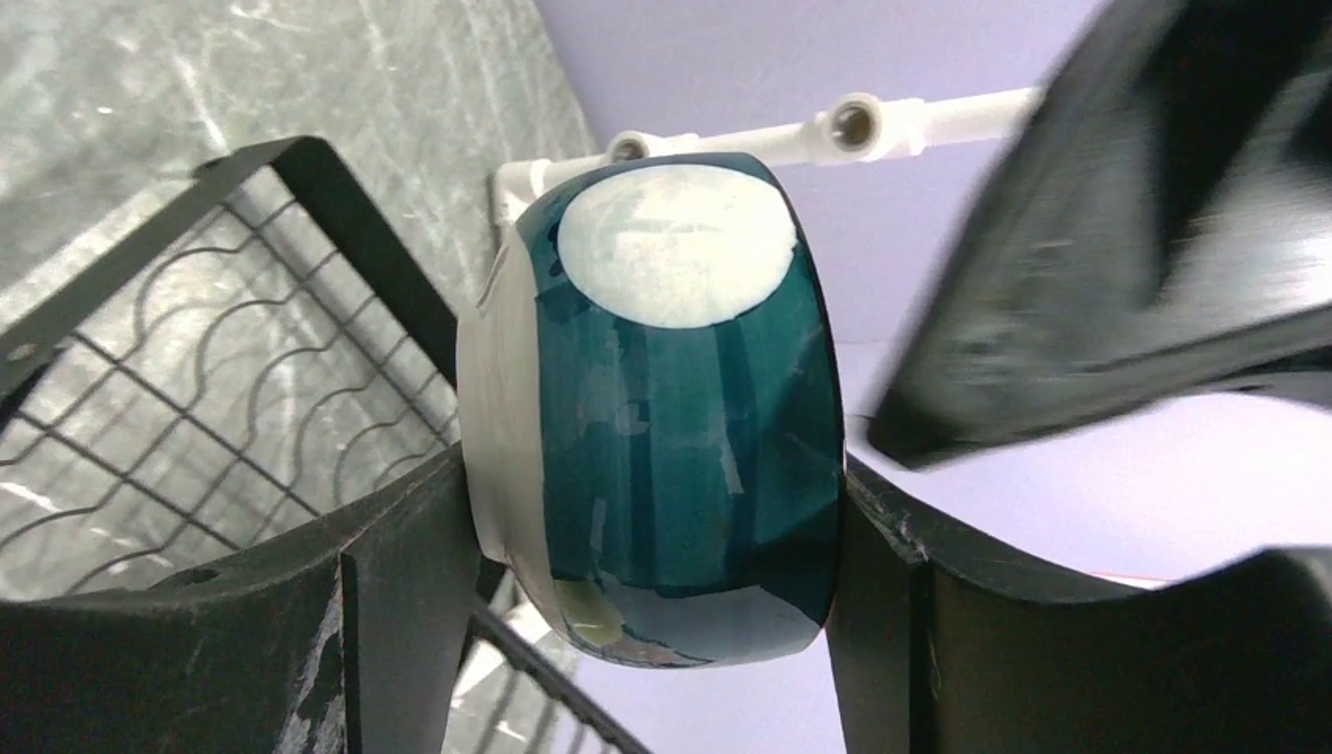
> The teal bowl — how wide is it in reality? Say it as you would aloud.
seven centimetres
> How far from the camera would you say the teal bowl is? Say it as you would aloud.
eleven centimetres
